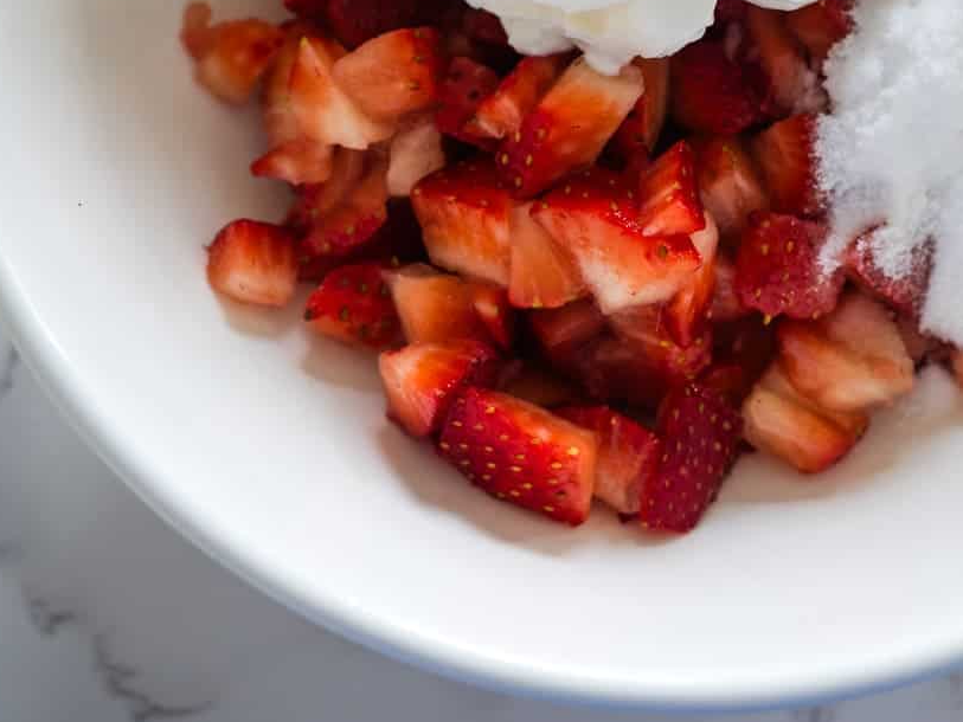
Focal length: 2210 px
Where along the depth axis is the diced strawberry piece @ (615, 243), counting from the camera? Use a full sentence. Relative to the camera, the diced strawberry piece @ (615, 243) sits at a depth of 31.2 centimetres.
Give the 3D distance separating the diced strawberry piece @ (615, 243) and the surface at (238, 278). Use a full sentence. The real-world distance between the diced strawberry piece @ (615, 243) and the surface at (238, 278) is approximately 5.6 centimetres.
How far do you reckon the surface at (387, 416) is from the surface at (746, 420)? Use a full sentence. The distance of the surface at (387, 416) from the surface at (746, 420) is about 5.3 centimetres.
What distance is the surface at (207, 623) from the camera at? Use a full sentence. The range from the camera to the surface at (207, 623) is 35.5 centimetres.
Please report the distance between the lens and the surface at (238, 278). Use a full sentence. The surface at (238, 278) sits 32.0 centimetres from the camera.
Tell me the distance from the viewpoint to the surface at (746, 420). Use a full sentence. In camera coordinates, the surface at (746, 420) has a depth of 32.7 centimetres.
